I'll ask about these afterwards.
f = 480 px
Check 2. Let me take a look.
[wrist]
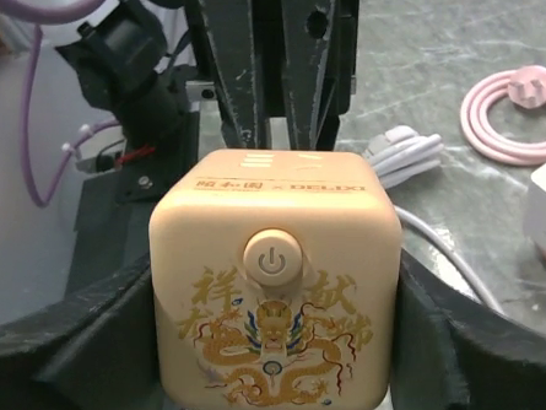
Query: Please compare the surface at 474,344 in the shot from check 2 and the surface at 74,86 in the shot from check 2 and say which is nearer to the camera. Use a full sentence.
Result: From the camera's viewpoint, the closer of the surface at 474,344 in the shot from check 2 and the surface at 74,86 in the shot from check 2 is the surface at 474,344 in the shot from check 2.
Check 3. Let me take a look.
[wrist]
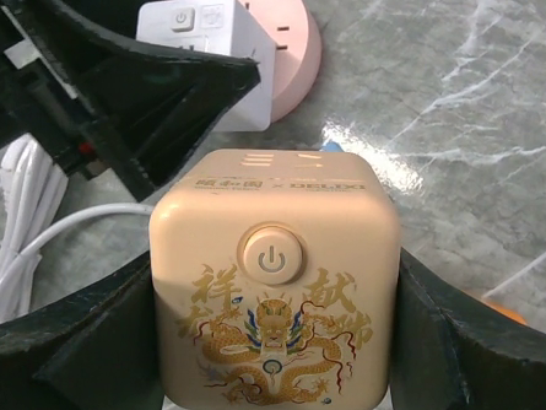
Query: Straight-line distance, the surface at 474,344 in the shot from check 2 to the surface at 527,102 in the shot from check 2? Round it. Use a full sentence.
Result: In the real scene, the surface at 474,344 in the shot from check 2 and the surface at 527,102 in the shot from check 2 are separated by 40 cm, point to point.
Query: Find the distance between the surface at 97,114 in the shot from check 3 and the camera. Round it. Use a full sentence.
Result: The surface at 97,114 in the shot from check 3 appears at a camera distance of 18 cm.
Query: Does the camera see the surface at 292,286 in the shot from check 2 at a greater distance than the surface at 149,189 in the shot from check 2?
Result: No
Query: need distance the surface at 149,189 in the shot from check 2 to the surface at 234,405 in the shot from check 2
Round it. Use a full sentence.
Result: The actual distance between the surface at 149,189 in the shot from check 2 and the surface at 234,405 in the shot from check 2 is close to 39 cm.
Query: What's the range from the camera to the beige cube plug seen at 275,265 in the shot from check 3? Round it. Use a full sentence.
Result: The beige cube plug seen at 275,265 in the shot from check 3 sits 10 cm from the camera.
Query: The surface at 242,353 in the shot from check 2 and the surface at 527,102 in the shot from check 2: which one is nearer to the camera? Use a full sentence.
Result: Checking the surface at 242,353 in the shot from check 2 against the surface at 527,102 in the shot from check 2, the one with less depth is the surface at 242,353 in the shot from check 2.
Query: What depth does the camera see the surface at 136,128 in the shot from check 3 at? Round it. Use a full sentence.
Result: From the look of it, the surface at 136,128 in the shot from check 3 is 21 cm from the camera.
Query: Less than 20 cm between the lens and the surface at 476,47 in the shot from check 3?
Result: No
